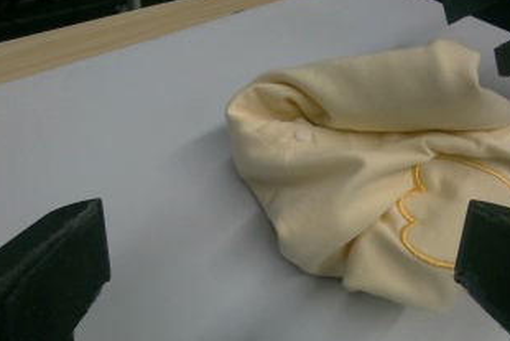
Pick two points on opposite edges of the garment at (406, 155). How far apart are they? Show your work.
True size ≈ 11.6 cm
Edges: (278, 239), (499, 96)
Size in the image = sqrt((499 - 278)^2 + (239 - 96)^2) = 263 px
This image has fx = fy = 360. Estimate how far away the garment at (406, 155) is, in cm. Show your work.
Distance from the camera = focal length * true size / size in the image = 360 * 11.6 / 263 = 15.9 cm
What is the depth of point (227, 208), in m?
0.212
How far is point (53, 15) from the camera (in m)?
1.606
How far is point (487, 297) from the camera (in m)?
0.078
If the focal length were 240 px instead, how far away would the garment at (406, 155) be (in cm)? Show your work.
Distance from the camera = focal length * true size / size in the image = 240 * 11.6 / 263 = 10.6 cm
